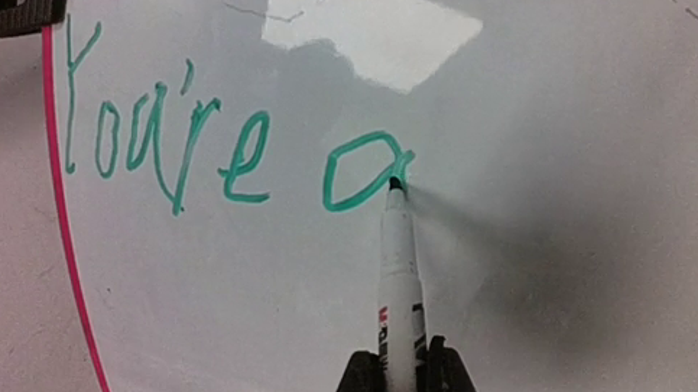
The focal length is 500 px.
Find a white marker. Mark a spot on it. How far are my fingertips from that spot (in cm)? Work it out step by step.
Where the fingertips would meet: at (412, 372), depth ≈ 9.4 cm
White marker: at (401, 279), depth ≈ 11.0 cm
Forward = object depth - fingertip depth = 11.0 - 9.4 = 1.6 cm
Right of the fingertips ≈ -0.2 cm
Down from the fingertips ≈ -1.5 cm
Distance = √(forward² + right² + down²) = √(1.6² + (-0.2)² + (-1.5)²) = 2.2 cm
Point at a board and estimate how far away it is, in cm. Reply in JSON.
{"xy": [629, 62], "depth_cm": 11.1}
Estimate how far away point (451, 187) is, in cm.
13.1
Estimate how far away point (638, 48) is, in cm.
10.9
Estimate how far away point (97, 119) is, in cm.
15.6
